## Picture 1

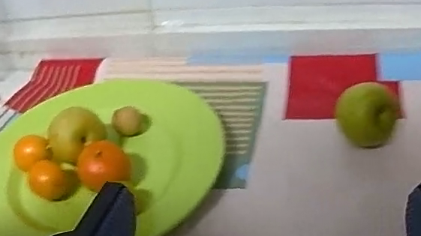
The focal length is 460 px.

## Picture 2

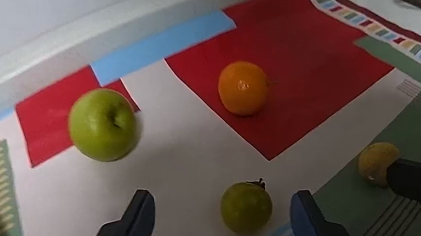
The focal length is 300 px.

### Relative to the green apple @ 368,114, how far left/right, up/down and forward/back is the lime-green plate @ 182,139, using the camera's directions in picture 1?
left 14.5 cm; down 2.4 cm; forward 2.9 cm

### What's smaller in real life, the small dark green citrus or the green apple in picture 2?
the small dark green citrus

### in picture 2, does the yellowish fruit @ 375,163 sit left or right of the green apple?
right

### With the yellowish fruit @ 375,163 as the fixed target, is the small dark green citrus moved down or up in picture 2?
up

